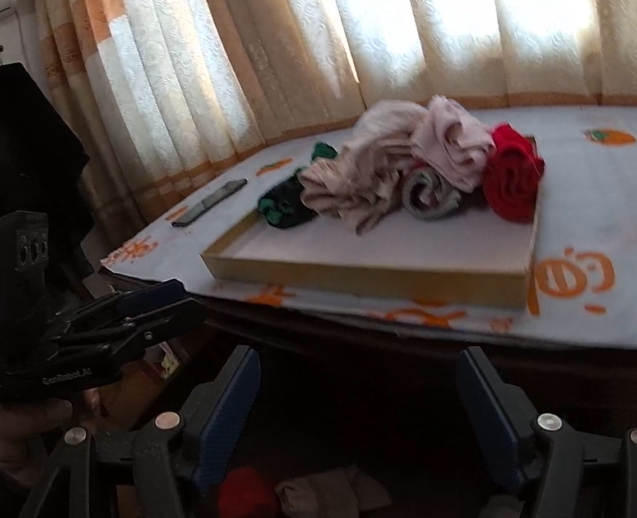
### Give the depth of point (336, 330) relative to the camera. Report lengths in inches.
8.9 inches

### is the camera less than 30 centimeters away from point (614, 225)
yes

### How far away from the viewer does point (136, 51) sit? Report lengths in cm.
88.3 centimeters

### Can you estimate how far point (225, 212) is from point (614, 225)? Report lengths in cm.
50.4 centimeters

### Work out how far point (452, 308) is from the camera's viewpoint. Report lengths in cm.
19.1 centimeters

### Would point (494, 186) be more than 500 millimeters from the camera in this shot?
no

